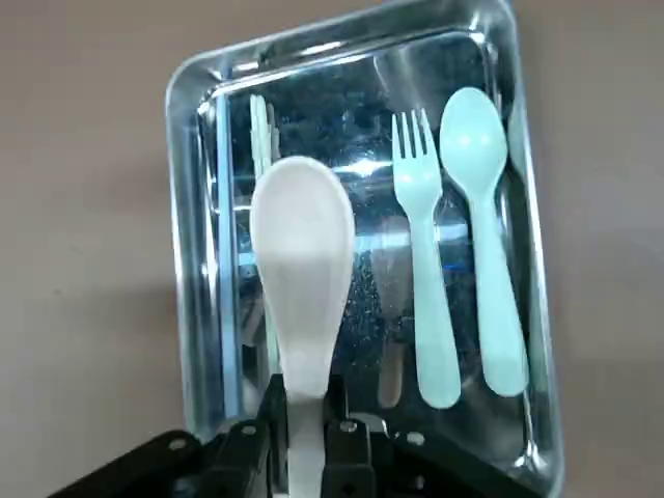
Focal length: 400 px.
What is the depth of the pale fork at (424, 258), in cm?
21.9
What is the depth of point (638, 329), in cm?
19.4
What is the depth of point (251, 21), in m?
0.262
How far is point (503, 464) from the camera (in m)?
0.208
